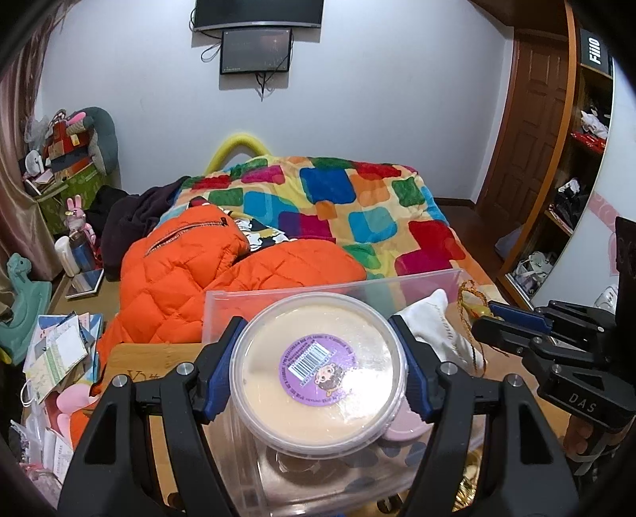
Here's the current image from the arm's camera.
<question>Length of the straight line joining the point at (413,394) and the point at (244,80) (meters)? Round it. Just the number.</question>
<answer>1.59</answer>
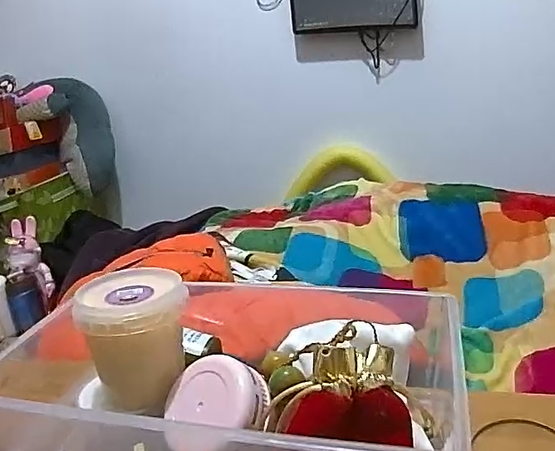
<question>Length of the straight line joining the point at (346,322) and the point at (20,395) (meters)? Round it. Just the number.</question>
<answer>0.20</answer>
